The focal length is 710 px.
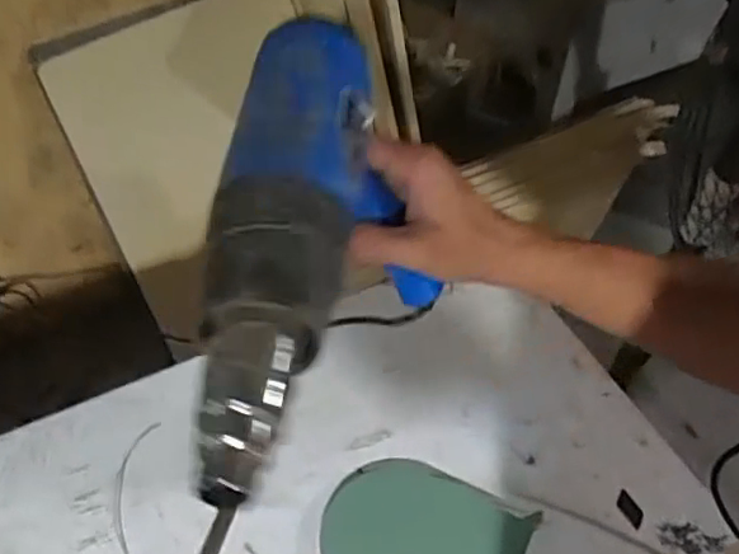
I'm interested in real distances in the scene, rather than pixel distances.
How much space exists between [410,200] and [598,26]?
2.07 metres

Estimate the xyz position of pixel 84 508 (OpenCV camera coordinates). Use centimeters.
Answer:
(-28.4, 23.1, 68.3)

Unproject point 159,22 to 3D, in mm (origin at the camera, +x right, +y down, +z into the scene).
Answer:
(-569, -689, 1871)

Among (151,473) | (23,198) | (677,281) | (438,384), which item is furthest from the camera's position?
(23,198)

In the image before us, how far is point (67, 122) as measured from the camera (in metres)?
1.70

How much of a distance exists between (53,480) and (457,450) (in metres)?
0.42

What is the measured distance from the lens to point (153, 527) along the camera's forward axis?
0.66 meters

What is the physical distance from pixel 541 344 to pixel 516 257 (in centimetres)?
39.9

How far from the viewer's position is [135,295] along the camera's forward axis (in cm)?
188.5

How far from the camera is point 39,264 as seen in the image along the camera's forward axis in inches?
65.32

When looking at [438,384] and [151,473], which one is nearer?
[151,473]

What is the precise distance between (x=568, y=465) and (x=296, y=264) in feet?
1.76

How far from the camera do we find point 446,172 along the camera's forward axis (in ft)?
1.39

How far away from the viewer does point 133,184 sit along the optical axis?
6.156ft

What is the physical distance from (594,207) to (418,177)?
779mm

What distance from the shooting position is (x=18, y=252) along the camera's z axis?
1.61 metres

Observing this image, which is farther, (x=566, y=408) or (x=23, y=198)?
(x=23, y=198)

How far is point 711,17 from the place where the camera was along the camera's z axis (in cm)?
256.4

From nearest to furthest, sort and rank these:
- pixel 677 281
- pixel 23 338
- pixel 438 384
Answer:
1. pixel 677 281
2. pixel 438 384
3. pixel 23 338

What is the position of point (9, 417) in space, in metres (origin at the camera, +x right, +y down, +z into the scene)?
(-0.958, 0.374, 1.803)

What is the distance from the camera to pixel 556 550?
0.67 m

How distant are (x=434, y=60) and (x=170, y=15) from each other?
123.3 centimetres
